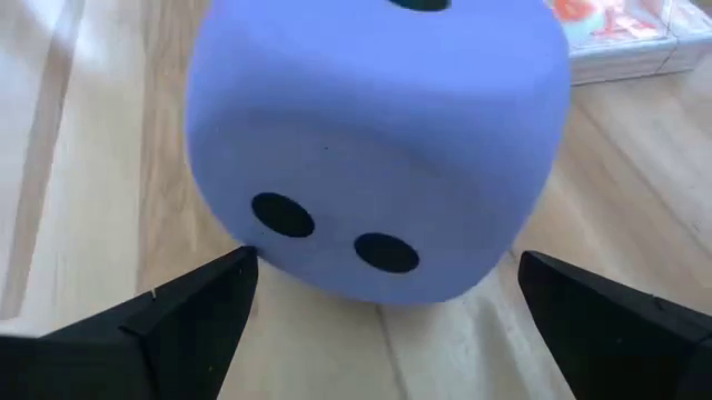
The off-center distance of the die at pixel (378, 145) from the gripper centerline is 0.007 m to the left.
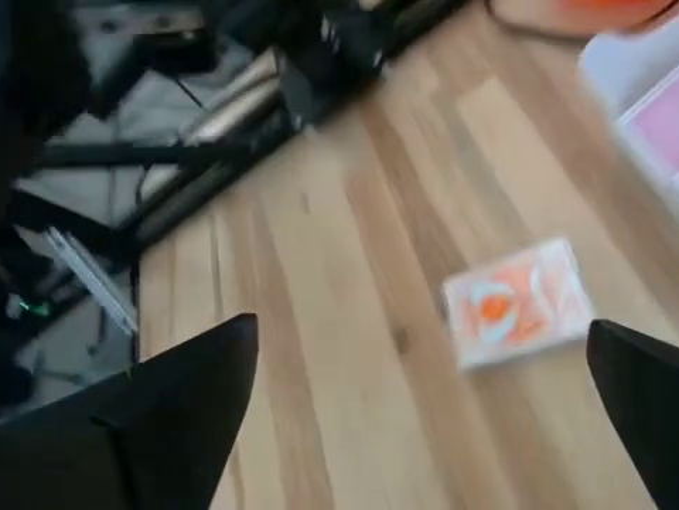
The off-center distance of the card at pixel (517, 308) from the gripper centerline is 0.079 m to the right.
